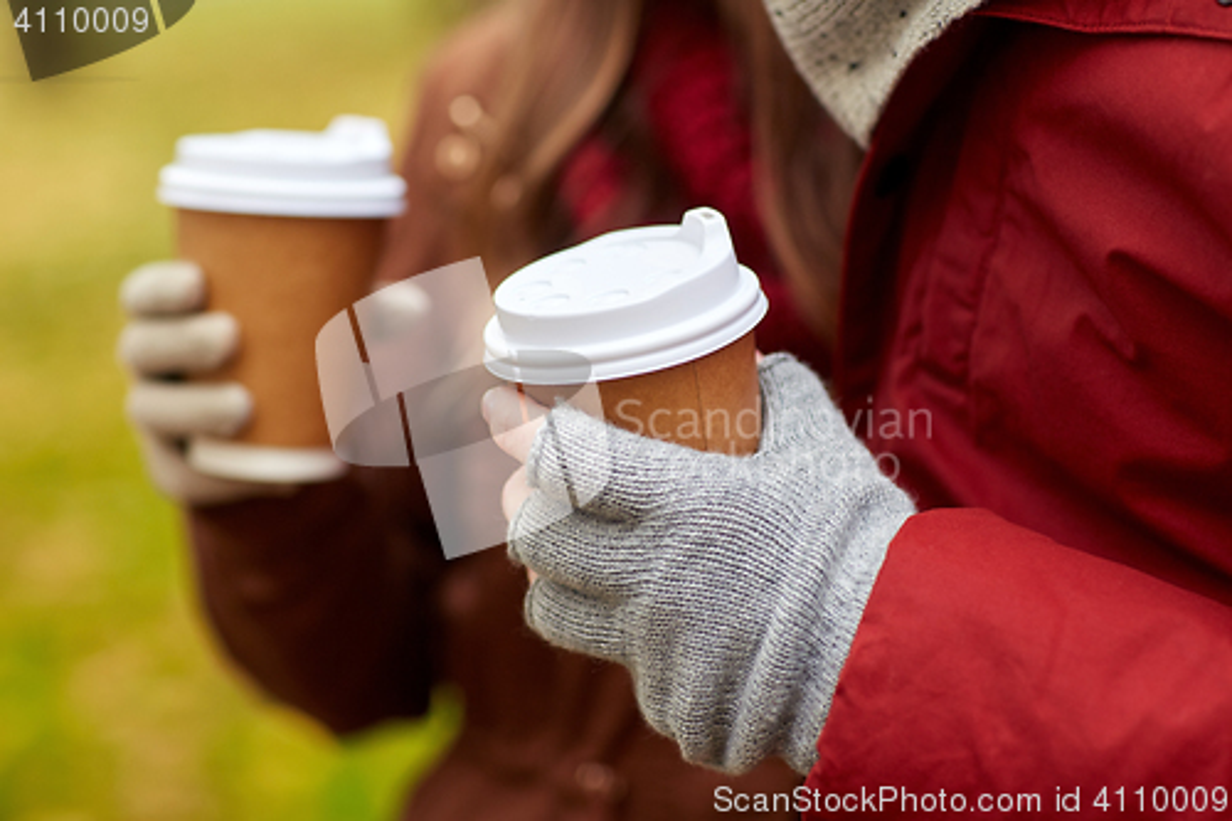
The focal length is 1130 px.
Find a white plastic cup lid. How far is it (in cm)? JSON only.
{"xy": [624, 304], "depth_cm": 33.7}
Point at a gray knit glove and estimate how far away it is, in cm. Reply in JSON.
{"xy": [713, 568], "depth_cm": 34.5}
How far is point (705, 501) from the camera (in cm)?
34.2
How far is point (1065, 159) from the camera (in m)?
0.346
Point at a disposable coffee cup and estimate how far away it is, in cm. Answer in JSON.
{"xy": [282, 272], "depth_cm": 45.5}
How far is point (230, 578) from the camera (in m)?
0.535
